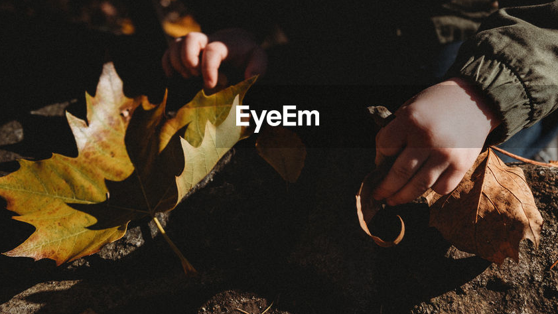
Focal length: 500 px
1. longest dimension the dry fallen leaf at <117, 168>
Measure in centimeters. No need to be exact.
25 centimeters
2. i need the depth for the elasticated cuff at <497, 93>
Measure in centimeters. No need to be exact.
40 centimeters
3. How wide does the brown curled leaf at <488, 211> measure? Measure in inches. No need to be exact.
3 inches
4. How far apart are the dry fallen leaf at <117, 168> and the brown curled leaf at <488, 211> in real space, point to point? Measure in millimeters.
313 millimeters
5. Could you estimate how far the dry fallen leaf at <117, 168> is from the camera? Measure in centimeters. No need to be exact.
44 centimeters
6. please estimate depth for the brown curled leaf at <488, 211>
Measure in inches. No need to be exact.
15 inches
